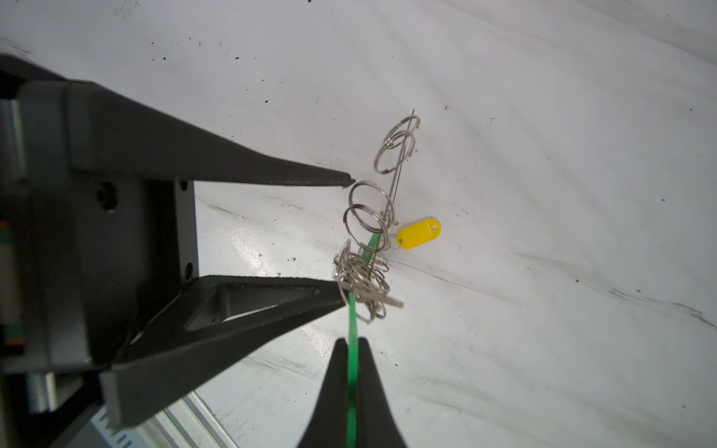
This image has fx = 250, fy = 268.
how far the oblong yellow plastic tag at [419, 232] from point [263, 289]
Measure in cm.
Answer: About 19.5 cm
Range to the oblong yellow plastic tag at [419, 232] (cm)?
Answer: About 27.4 cm
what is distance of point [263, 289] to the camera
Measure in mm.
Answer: About 117 mm
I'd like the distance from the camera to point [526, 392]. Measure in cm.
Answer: About 27.6 cm
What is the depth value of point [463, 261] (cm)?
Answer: About 27.5 cm
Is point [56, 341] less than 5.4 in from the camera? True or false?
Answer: True
